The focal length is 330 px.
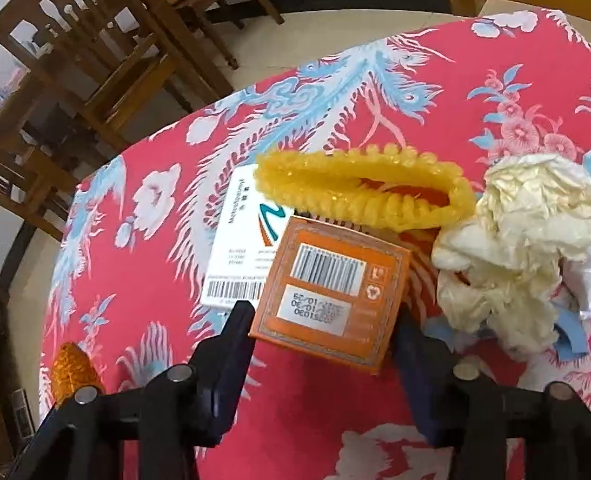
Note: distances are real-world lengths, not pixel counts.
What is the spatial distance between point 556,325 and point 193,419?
4.99 inches

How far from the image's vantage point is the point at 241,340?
3.81 inches

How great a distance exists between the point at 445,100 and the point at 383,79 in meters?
0.05

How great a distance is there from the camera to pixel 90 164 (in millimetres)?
1225

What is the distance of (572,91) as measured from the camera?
14.4 cm

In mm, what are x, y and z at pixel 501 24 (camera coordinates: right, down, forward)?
(169, -179, 194)

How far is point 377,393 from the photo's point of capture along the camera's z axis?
0.13 meters

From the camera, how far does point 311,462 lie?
0.429 ft

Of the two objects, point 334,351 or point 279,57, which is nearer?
point 334,351

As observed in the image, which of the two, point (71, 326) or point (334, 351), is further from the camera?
point (71, 326)

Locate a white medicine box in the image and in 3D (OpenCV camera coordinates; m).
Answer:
[244, 245], at (-0.027, 0.003, 0.176)

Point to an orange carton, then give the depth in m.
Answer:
(333, 299), 0.102 m

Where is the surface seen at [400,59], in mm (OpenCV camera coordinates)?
(79, -138, 219)

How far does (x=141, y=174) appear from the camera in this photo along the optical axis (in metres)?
0.30

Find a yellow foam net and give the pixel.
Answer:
(362,190)

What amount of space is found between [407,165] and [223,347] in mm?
75

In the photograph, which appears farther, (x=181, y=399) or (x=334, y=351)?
(x=334, y=351)

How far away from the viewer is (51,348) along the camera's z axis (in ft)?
0.85

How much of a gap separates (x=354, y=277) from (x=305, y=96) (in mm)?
185

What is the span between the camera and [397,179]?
0.10m
